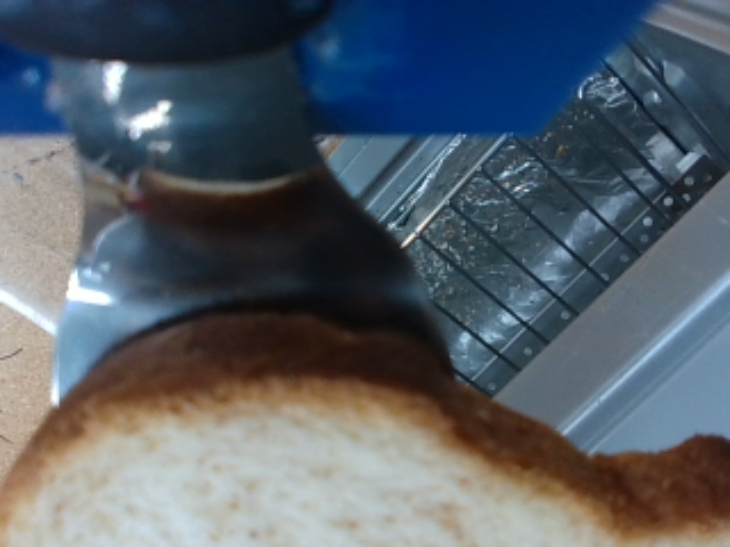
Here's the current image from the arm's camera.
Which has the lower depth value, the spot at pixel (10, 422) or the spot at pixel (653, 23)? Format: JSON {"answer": "spot at pixel (653, 23)"}
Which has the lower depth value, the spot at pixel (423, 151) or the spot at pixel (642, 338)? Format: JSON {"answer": "spot at pixel (642, 338)"}
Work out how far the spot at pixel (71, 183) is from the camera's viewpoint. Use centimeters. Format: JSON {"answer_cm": 38.3}
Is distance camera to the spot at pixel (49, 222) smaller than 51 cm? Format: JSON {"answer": true}
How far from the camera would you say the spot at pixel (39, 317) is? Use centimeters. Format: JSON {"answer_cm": 41.3}
